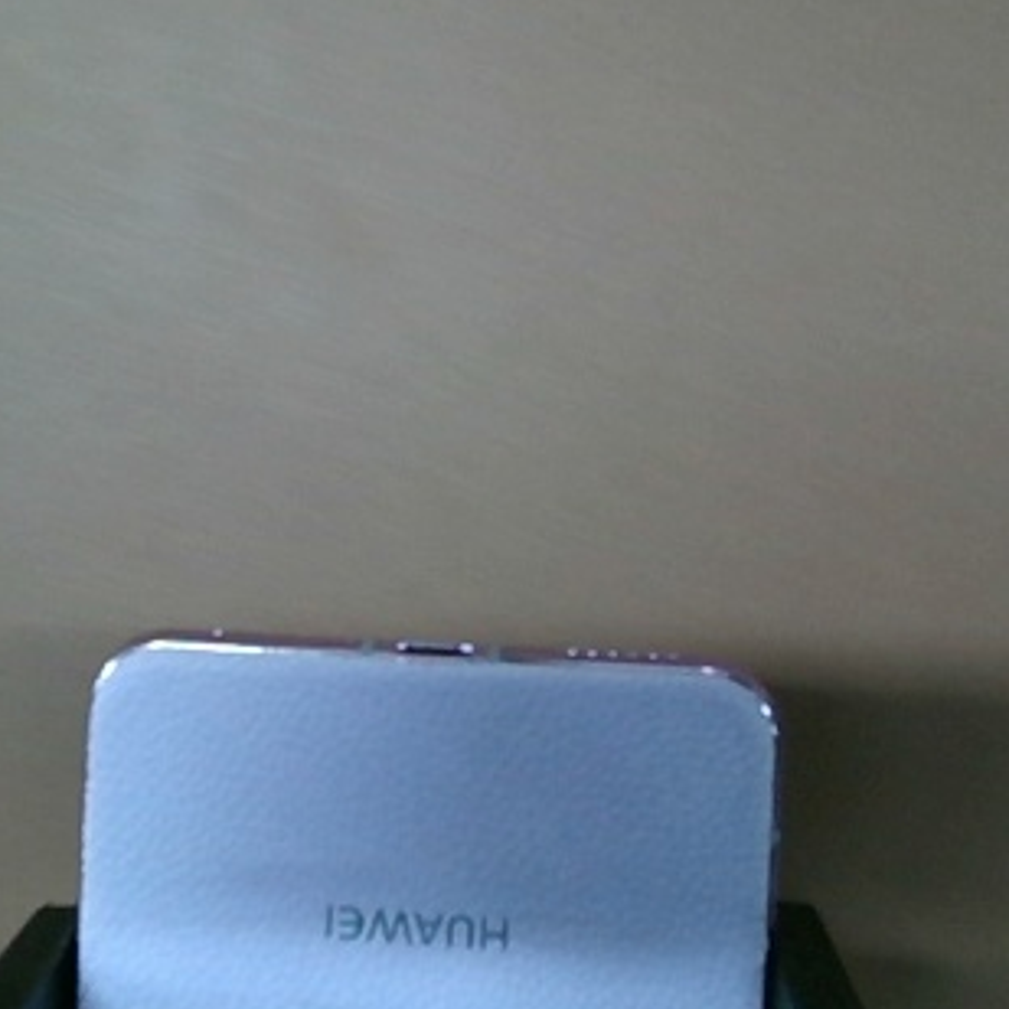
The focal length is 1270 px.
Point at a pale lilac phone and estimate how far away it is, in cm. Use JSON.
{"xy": [422, 906], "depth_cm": 13.3}
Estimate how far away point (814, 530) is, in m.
0.178
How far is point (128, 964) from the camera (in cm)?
13.3
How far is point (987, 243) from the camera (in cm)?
17.8
